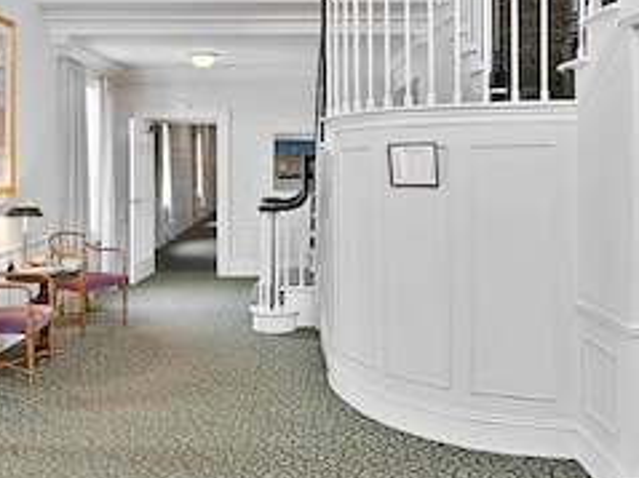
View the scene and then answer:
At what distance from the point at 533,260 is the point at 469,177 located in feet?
1.77

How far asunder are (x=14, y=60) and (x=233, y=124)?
4.21 m

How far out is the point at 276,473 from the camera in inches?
150

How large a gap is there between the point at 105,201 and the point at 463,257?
608cm

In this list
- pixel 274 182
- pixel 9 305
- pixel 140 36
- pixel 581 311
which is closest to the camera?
pixel 581 311

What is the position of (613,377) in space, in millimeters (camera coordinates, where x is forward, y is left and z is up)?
(3574, -1336, -616)

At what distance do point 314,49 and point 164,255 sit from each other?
16.9ft

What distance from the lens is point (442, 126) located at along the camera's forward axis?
4.08 m

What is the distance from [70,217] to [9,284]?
2221 mm

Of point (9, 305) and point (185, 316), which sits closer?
point (9, 305)

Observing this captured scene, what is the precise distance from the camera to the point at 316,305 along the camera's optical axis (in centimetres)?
692

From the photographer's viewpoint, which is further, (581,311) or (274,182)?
(274,182)

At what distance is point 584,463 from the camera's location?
3935mm

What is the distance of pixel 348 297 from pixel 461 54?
1664 millimetres

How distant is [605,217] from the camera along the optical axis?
3594 mm

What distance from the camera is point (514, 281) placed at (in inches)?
159

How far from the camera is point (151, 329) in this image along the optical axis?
686 cm

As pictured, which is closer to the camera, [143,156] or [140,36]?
[140,36]

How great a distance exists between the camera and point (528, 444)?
409 centimetres

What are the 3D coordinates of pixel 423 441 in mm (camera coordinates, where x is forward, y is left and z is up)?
(4256, -559, -1081)

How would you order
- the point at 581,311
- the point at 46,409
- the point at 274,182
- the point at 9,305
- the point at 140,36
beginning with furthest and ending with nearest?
the point at 274,182
the point at 140,36
the point at 9,305
the point at 46,409
the point at 581,311

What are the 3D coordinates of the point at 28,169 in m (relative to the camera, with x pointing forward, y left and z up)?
(6.38, 2.50, 0.61)

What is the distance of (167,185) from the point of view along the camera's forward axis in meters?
13.2
